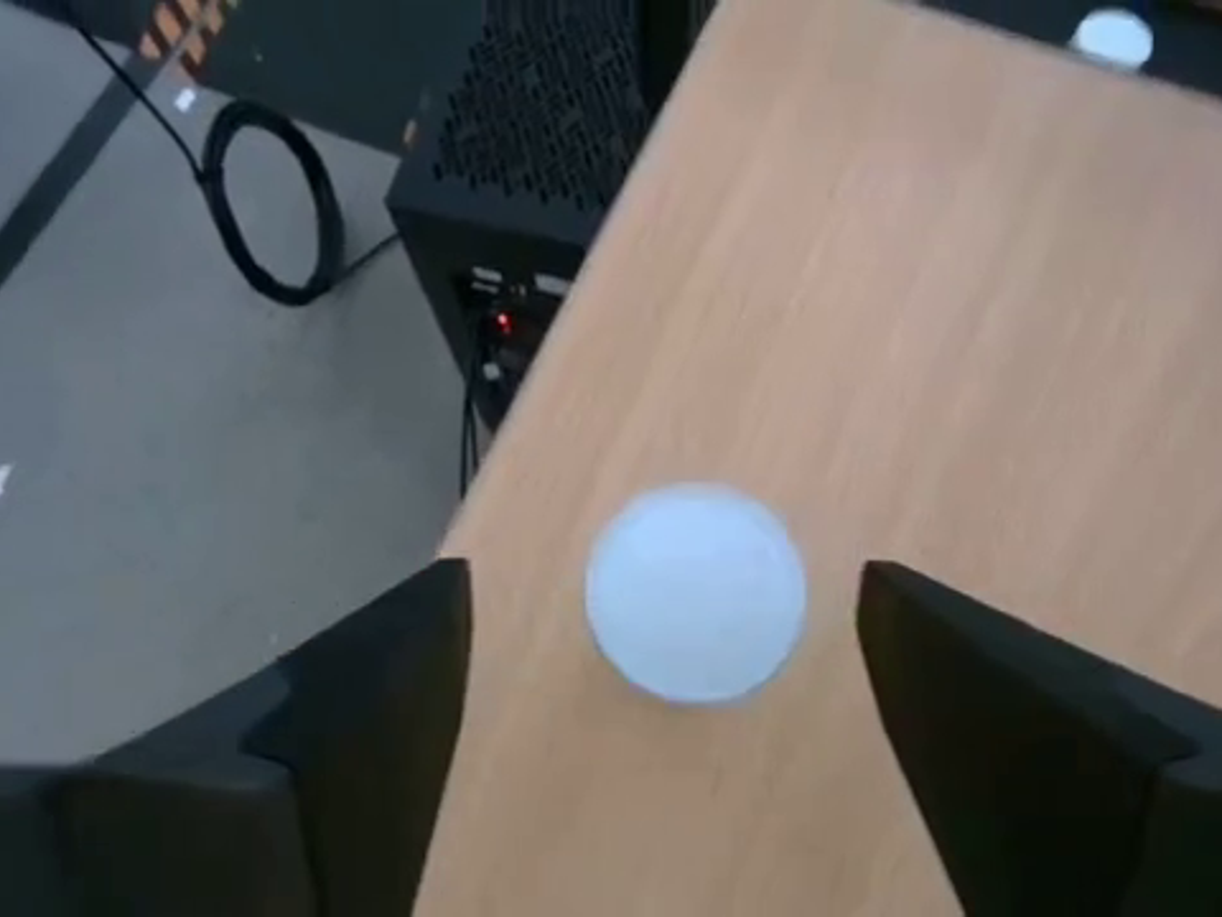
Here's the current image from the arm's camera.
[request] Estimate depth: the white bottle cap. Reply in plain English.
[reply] The estimated depth of the white bottle cap from the camera is 9.4 cm.
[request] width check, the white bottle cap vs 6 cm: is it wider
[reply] no
